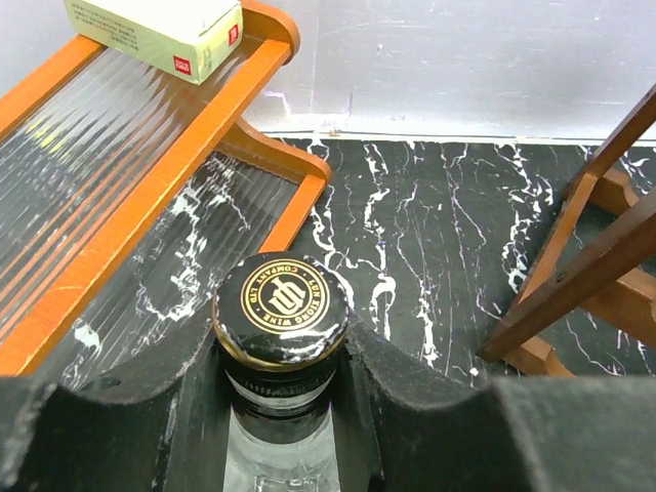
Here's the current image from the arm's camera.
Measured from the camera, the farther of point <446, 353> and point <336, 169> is point <336, 169>.
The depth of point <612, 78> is 0.481 m.
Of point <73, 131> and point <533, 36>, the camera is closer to point <73, 131>.
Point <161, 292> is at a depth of 0.381 m.
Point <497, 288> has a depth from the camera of 0.416 m.
